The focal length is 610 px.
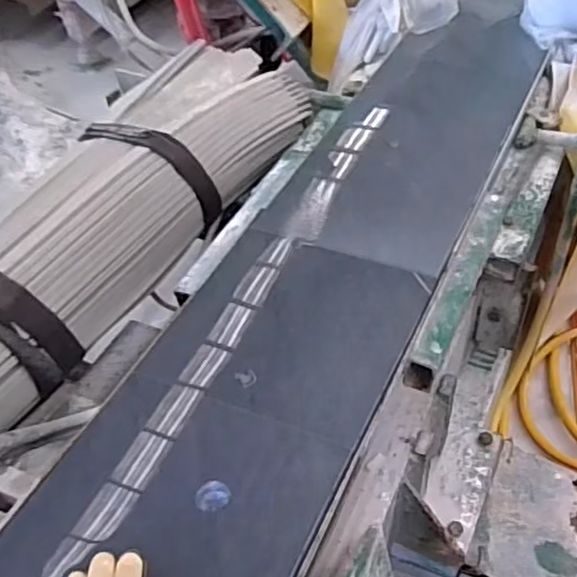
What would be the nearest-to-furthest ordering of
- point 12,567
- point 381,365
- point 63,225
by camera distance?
point 12,567 < point 381,365 < point 63,225

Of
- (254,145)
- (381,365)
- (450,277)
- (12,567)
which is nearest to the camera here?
(12,567)

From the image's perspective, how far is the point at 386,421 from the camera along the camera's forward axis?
0.897 m

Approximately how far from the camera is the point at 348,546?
2.469 ft

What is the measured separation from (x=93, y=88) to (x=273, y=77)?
5.313ft

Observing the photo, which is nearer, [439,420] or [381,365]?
[381,365]

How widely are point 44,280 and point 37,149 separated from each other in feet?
5.245

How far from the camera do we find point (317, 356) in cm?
78.1

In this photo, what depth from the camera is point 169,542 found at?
0.621 m

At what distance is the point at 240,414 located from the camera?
74.2 cm

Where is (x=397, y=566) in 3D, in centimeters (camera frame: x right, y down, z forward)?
(19.3, 49.4, 99.9)

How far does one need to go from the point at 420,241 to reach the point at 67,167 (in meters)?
0.644

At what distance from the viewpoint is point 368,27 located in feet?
4.663

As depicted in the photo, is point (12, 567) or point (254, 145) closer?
point (12, 567)

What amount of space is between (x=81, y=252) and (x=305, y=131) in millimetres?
488

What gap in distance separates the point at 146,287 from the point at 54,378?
0.775 ft

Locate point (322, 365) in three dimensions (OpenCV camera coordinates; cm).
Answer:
(4.7, 10.4, 77.2)

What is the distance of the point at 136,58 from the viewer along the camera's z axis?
252.7 cm

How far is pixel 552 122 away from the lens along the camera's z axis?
1.199 metres

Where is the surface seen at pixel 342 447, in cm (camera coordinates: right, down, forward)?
(6.6, 18.9, 69.2)

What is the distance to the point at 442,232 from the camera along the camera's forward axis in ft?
3.058

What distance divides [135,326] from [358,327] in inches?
29.42

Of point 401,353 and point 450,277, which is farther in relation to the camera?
point 450,277
